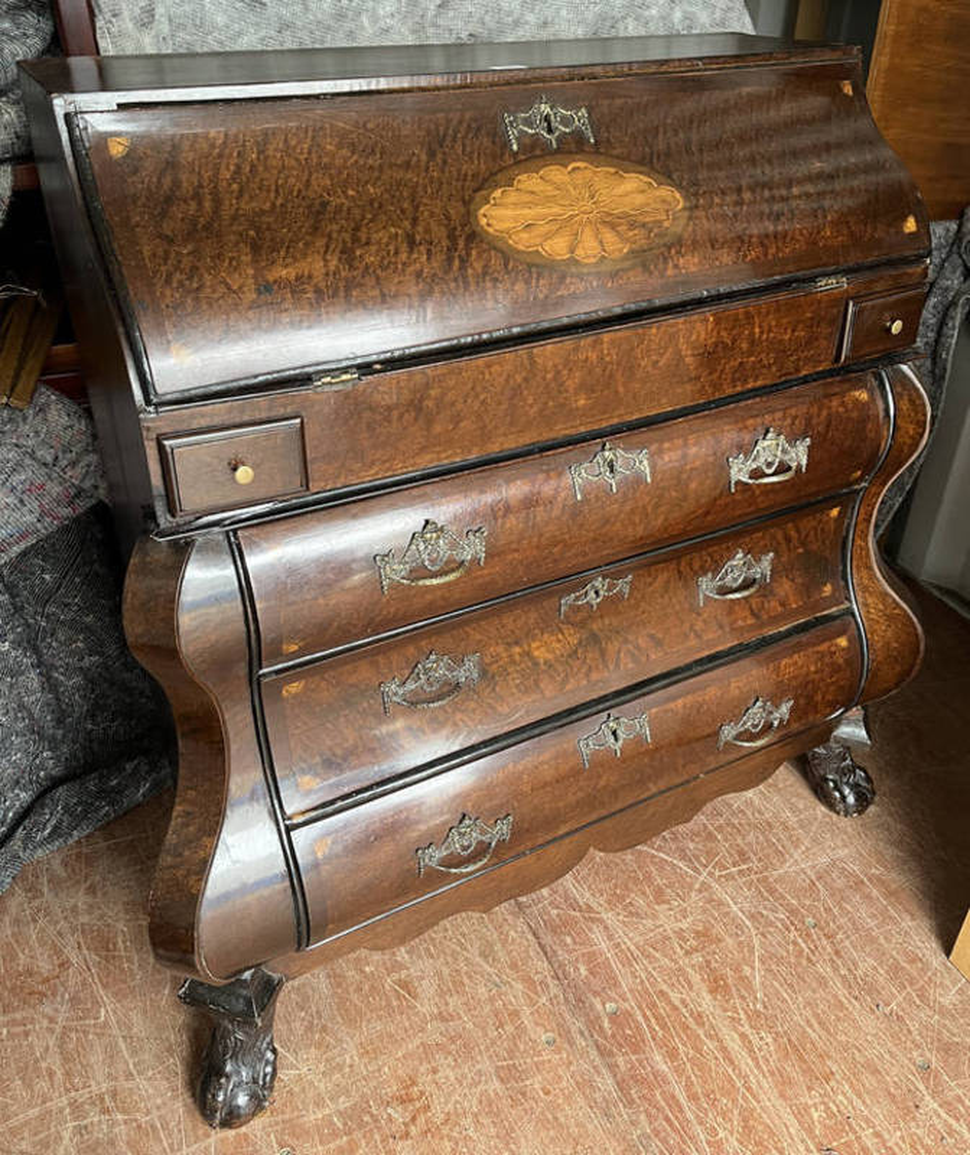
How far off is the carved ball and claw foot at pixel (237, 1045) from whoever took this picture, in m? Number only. 1.82
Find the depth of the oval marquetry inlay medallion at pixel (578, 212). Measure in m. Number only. 1.66
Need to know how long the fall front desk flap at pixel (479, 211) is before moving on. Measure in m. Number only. 0.77
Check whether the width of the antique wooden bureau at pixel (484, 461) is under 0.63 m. no
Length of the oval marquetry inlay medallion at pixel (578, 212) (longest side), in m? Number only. 0.21
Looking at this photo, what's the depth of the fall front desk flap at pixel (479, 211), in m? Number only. 1.62
